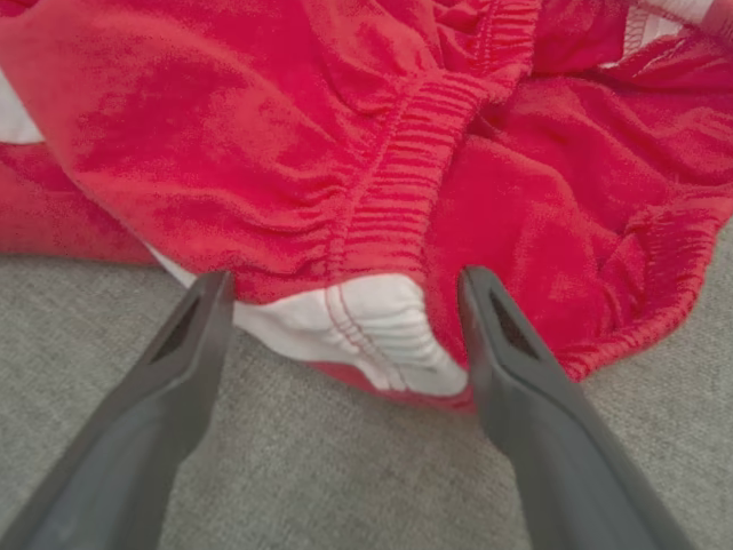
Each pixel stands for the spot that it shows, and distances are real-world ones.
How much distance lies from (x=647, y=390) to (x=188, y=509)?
10.7cm

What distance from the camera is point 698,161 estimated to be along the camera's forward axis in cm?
16.4

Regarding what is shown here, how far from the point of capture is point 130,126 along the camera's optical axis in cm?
12.2

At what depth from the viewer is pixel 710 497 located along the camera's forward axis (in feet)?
0.39

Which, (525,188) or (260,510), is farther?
(525,188)

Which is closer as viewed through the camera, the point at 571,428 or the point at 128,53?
the point at 571,428

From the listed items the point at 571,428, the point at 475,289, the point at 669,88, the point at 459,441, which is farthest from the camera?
the point at 669,88

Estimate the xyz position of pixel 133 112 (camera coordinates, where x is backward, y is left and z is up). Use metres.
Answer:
(-0.122, 0.052, 0.036)

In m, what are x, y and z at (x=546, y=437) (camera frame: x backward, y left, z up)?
(-0.075, -0.024, -0.022)

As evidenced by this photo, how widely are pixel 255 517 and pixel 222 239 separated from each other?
57mm

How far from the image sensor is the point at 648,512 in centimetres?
6.3

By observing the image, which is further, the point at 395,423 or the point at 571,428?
the point at 395,423

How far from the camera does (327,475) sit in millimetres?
115

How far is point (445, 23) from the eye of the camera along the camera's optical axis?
0.17 meters

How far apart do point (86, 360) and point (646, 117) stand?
179mm

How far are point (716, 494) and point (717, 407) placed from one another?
0.02m

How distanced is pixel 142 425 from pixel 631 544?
0.205ft

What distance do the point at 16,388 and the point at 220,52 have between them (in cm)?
8.7

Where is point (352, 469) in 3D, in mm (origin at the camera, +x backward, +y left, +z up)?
(-116, 3, -41)

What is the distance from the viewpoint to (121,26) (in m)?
0.12

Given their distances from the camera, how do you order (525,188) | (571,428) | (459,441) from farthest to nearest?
(525,188) > (459,441) > (571,428)

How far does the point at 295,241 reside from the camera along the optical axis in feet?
0.39

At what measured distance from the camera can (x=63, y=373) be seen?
123 millimetres
